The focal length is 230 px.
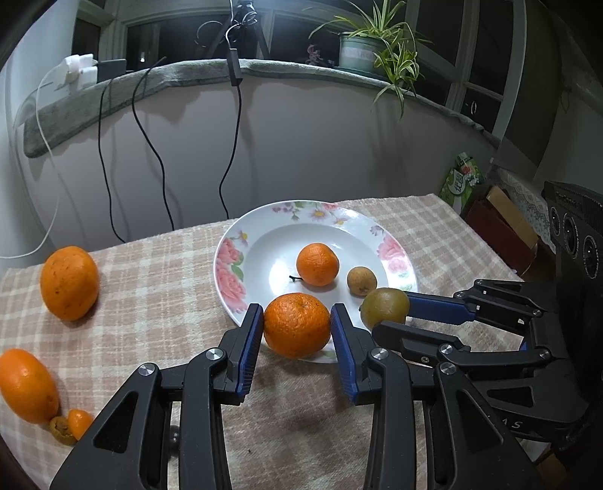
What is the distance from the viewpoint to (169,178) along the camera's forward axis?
360 mm

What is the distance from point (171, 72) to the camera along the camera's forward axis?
0.228 metres

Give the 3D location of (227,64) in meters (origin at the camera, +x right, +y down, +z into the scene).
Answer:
(-0.108, -0.289, 0.261)

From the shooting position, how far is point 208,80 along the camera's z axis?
0.267m

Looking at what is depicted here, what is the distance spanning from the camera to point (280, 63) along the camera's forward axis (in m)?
0.291

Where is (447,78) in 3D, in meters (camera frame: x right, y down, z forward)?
(1.178, -1.346, 1.140)

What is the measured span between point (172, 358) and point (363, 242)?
0.684 feet

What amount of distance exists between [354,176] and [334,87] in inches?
9.05

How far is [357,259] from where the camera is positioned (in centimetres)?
22.9

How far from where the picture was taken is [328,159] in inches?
18.55

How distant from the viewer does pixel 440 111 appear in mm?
471

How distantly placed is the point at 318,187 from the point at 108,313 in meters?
0.467

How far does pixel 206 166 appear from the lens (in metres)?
0.377

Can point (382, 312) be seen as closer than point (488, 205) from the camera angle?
Yes

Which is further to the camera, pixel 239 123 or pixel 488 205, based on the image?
pixel 488 205

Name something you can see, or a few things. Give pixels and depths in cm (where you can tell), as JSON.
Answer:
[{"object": "orange tangerine", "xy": [297, 324], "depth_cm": 11.1}, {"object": "potted plant", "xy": [361, 49]}, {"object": "flowered white plate", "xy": [241, 264], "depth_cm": 19.3}]

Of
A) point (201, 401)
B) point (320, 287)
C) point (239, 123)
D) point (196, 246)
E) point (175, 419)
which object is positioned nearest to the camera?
point (201, 401)
